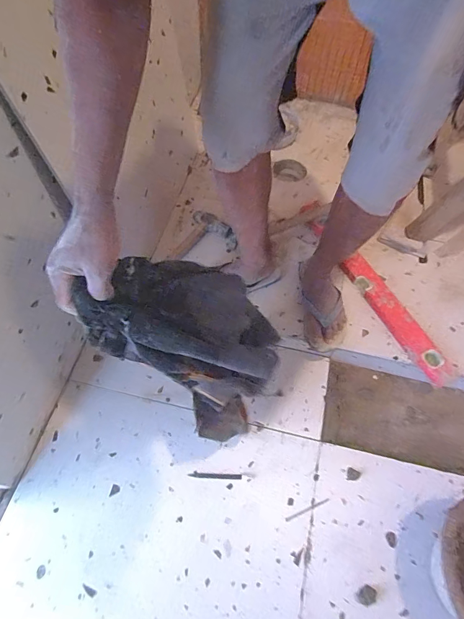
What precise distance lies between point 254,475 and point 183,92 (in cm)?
100.4

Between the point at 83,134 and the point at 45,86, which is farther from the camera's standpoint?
the point at 45,86

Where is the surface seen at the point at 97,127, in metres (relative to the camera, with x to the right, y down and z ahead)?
(-0.139, -0.188, 0.384)

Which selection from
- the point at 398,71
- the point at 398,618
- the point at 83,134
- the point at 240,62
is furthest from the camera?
the point at 398,618

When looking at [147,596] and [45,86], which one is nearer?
[45,86]

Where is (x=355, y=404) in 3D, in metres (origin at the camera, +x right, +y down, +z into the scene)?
(0.288, 0.222, 0.865)

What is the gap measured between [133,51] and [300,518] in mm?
797

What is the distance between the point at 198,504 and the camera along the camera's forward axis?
0.743 metres

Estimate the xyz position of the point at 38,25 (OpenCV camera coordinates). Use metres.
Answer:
(-0.279, -0.410, 0.535)

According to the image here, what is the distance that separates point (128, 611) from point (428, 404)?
75.3cm

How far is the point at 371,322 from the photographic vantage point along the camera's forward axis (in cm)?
89.9

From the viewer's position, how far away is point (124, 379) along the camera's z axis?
872 mm

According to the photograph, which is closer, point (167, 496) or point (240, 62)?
point (240, 62)

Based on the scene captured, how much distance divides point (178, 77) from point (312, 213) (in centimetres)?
51.4

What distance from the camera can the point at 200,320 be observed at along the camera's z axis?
0.513m

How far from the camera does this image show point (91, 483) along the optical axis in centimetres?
76.1

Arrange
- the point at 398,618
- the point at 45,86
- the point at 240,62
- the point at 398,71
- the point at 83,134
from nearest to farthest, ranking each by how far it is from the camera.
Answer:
1. the point at 83,134
2. the point at 398,71
3. the point at 240,62
4. the point at 45,86
5. the point at 398,618

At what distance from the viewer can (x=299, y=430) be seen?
82.3 cm

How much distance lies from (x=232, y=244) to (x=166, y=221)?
0.654ft

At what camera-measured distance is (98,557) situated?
695 mm

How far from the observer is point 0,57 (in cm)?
49.3

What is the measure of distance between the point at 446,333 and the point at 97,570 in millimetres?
906

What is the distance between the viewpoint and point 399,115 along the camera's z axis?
46.4 centimetres
